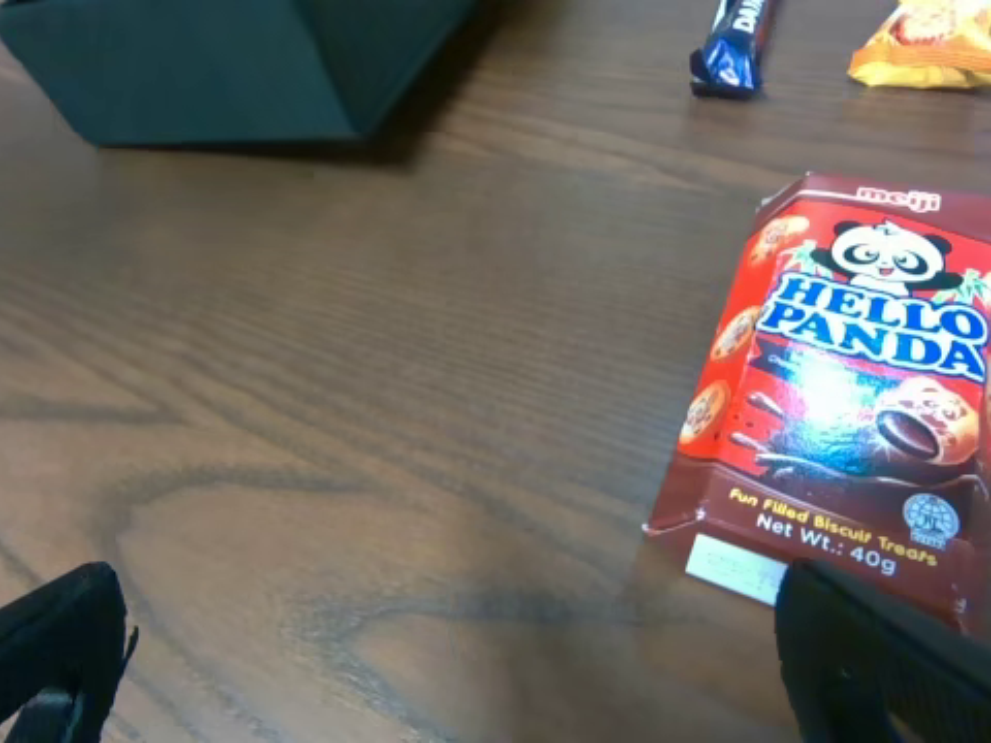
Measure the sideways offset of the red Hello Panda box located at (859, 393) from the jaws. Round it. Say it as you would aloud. Right four inches
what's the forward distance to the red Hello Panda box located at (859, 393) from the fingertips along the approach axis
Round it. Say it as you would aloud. Three inches
